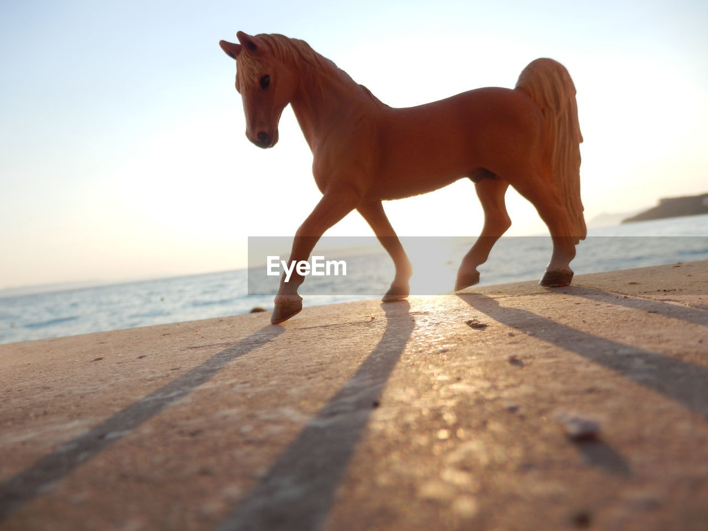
The photo places the toy horse figurine at a depth of 0.216 m.
The small pebble @ [578, 425] sits 0.090 m from the camera.
The spot at pixel [355, 172] lies at roughly 0.208 m from the camera.
